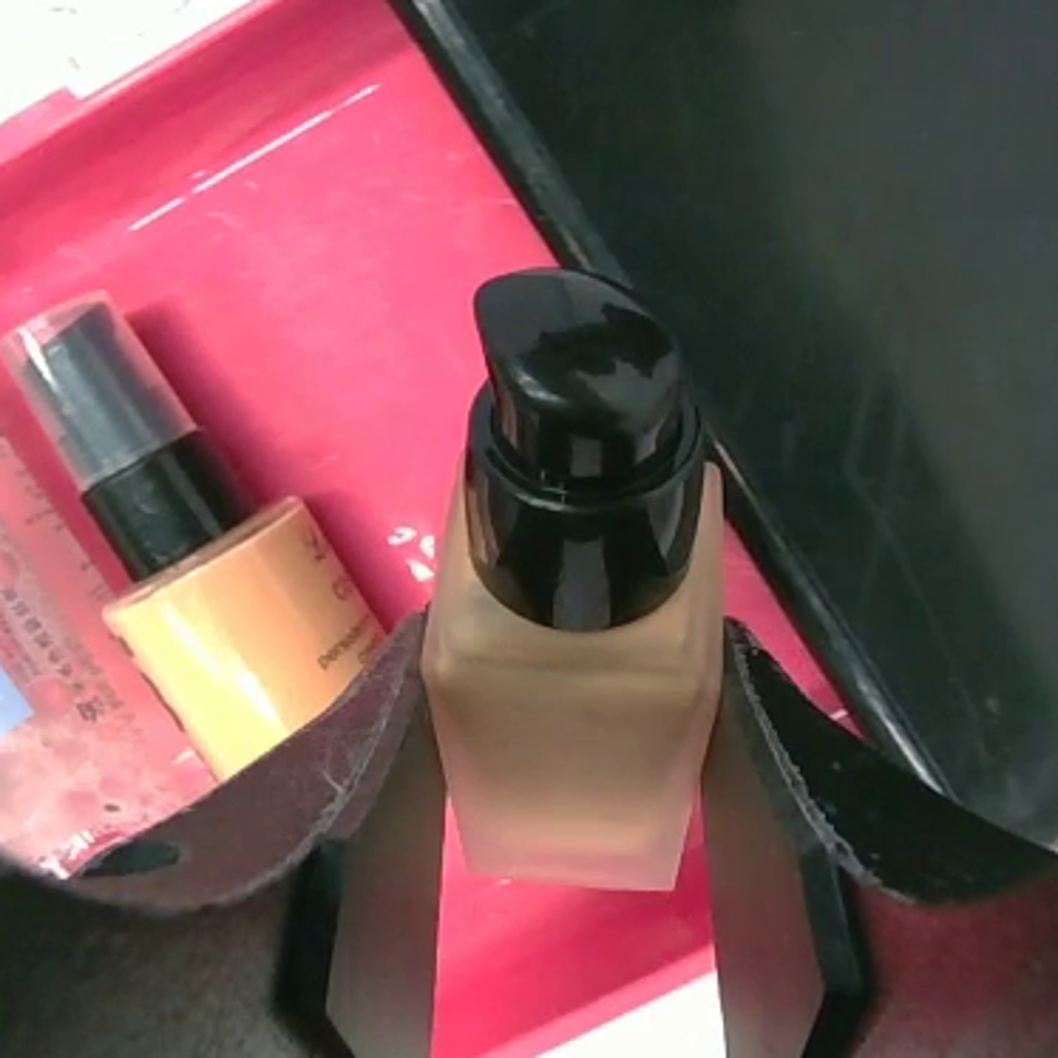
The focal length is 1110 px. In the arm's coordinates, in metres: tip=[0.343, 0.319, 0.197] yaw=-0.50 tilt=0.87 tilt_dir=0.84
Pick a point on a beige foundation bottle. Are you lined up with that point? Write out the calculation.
Beige foundation bottle: pixel (571, 662)
Spot straight below the gripper: (578, 648)
Error right in the image ≈ -0.009 m
Error up in the image ≈ 0.004 m
Image right, in the arm's axes = (cos(yaw), sin(yaw)) = (cos(-0.50), sin(-0.50)) = (0.878, -0.479)
Image up, in the arm's axes = (-sin(yaw), cos(yaw)) = (0.479, 0.878)
Move = error right × image right + error up × image up = -0.009 × (0.878, -0.479) + 0.004 × (0.479, 0.878) = (-0.006, 0.008) m
Target = tip + move = (0.343, 0.319) + (-0.006, 0.008) = (0.337, 0.327) m
Length of the move = √((-0.006)² + 0.008²) = 0.010 m
Lined up (within 0.02 m)? 0.010 < 0.02, so yes
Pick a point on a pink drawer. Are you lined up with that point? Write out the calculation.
Pink drawer: pixel (259, 208)
Spot straight below the gripper: (578, 648)
Error right in the image ≈ -0.041 m
Error up in the image ≈ 0.069 m
Image right, in the arm's axes = (cos(yaw), sin(yaw)) = (cos(-0.50), sin(-0.50)) = (0.878, -0.479)
Image up, in the arm's axes = (-sin(yaw), cos(yaw)) = (0.479, 0.878)
Move = error right × image right + error up × image up = -0.041 × (0.878, -0.479) + 0.069 × (0.479, 0.878) = (-0.003, 0.080) m
Target = tip + move = (0.343, 0.319) + (-0.003, 0.080) = (0.340, 0.399) m
Length of the move = √((-0.003)² + 0.080²) = 0.080 m
Lined up (within 0.02 m)? 0.080 ≥ 0.02, so no
